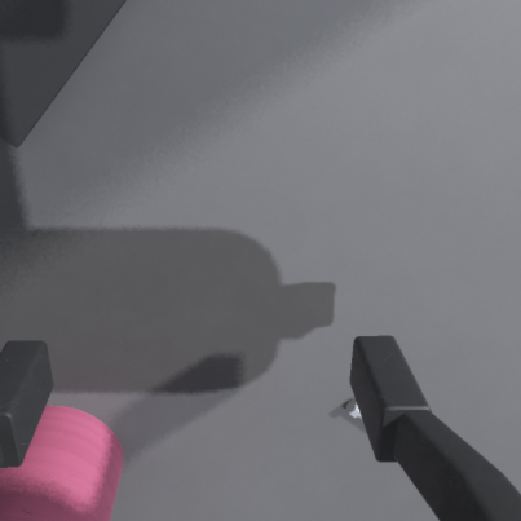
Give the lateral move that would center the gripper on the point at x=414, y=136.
5.9 cm right.

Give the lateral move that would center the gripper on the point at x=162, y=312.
1.3 cm left.

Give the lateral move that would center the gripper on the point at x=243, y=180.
1.2 cm right.

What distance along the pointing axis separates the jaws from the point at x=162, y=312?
About 3.1 cm.

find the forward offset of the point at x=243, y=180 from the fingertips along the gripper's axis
About 3.0 cm.

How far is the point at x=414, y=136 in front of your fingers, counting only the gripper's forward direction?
About 2.9 cm.

